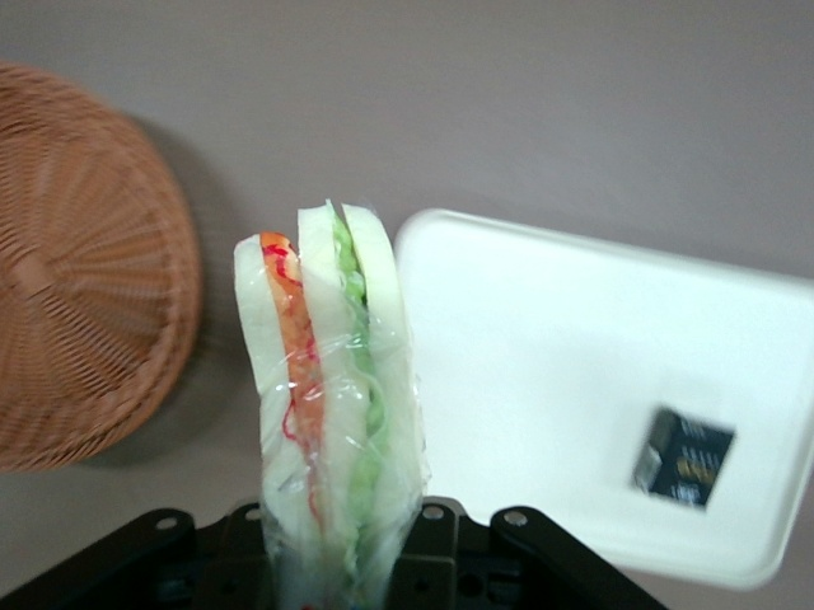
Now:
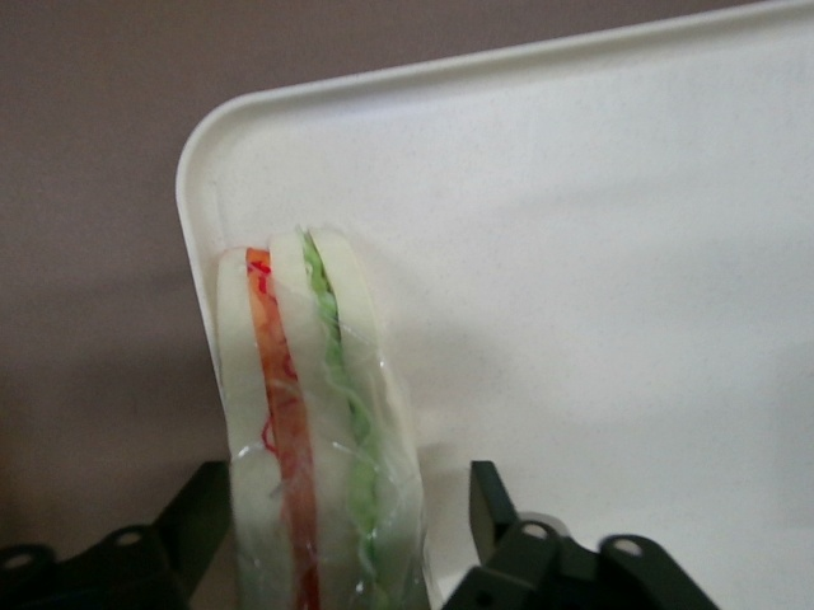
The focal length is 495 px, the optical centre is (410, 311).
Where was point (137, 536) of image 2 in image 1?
on the gripper
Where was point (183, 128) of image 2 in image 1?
[409, 206]
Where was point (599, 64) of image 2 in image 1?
[598, 247]
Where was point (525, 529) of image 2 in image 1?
on the gripper
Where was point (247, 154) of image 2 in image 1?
[434, 228]
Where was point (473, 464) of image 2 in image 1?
on the gripper
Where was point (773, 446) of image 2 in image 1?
[613, 443]
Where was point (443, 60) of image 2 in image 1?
[533, 222]
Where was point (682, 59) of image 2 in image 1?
[633, 259]
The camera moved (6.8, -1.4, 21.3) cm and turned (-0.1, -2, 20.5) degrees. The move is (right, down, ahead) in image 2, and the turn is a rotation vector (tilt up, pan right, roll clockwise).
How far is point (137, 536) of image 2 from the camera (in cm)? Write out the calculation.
Same point in image 1: it moves with the camera, so can't triangulate
Estimated depth: about 10.9 cm
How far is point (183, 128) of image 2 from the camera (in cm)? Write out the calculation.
Same point in image 1: (409, 206)
Lens distortion: small
Without the rotation = (409, 206) rotated by (0.1, 2, -20.5) degrees = (389, 209)
Disparity in x = 389 - 183 = 206 px
Pixels from centre = 389 - 410 = -21 px
Depth = (focal length * move right - pixels from centre * move ahead) / disparity = (495 * 6.8 - (-21) * 21.3) / 206 = (3366 - (-447.3)) / 206 = 3813.3 / 206 = 18.5 cm
